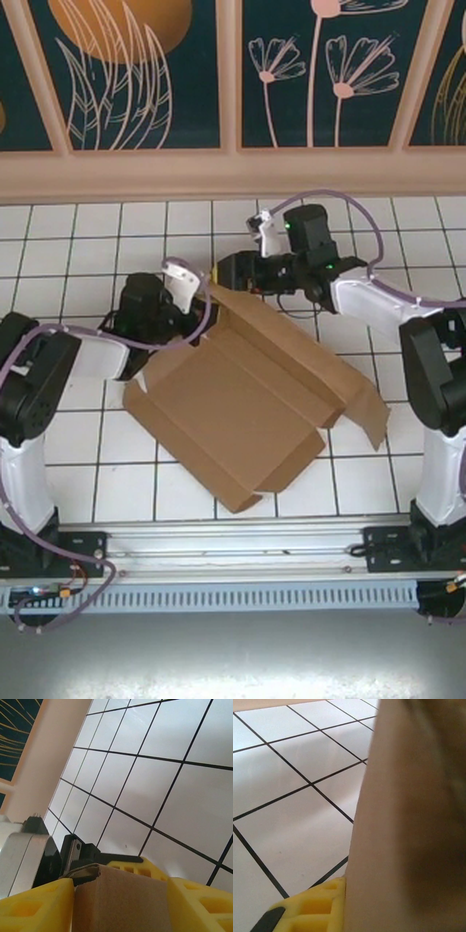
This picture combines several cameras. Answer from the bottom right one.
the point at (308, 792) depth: 9.0 inches
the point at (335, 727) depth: 13.6 inches
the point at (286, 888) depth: 6.0 inches
